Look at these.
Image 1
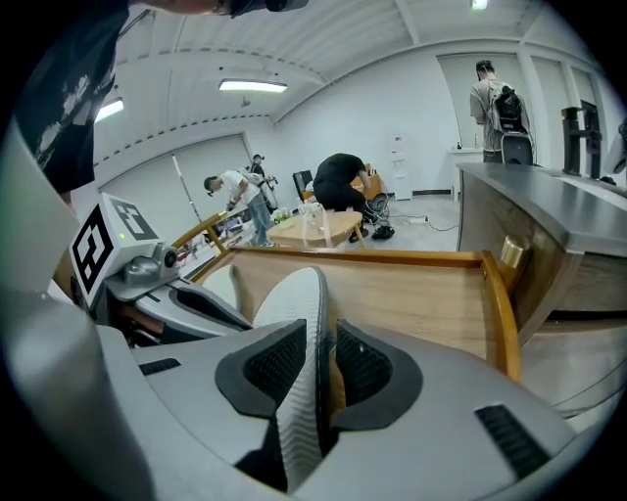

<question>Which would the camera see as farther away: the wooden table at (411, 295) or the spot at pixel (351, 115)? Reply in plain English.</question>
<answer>Looks like the spot at pixel (351, 115).</answer>
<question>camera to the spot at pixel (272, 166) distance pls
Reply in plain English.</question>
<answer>Depth: 359.7 centimetres.</answer>
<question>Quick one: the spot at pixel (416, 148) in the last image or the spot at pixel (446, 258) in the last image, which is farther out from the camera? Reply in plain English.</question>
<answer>The spot at pixel (416, 148) in the last image sits farther back.</answer>
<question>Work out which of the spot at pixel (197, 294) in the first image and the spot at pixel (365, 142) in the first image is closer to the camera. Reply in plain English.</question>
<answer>That would be the spot at pixel (197, 294) in the first image.</answer>
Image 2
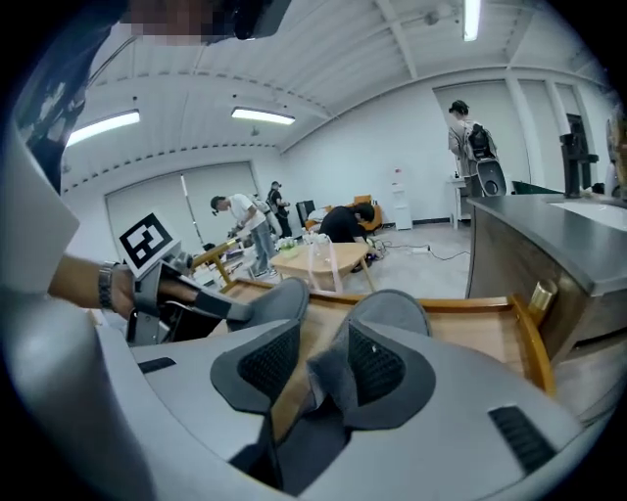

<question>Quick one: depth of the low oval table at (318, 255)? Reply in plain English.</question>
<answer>Looks like 104.7 centimetres.</answer>
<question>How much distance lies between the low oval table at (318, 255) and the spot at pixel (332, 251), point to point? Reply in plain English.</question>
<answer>Straight line: 14.4 centimetres.</answer>
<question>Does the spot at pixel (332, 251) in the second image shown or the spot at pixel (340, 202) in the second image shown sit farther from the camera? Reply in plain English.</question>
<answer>Farther: the spot at pixel (340, 202) in the second image shown</answer>
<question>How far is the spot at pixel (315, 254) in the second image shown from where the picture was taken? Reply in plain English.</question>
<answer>That's 103.9 centimetres.</answer>
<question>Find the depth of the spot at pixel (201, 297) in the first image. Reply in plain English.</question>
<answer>Roughly 13.2 centimetres.</answer>
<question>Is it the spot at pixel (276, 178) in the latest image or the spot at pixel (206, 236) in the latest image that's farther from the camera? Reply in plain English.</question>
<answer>the spot at pixel (276, 178) in the latest image</answer>
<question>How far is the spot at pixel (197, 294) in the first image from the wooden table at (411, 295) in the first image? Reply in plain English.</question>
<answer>It comes to 22.8 centimetres.</answer>
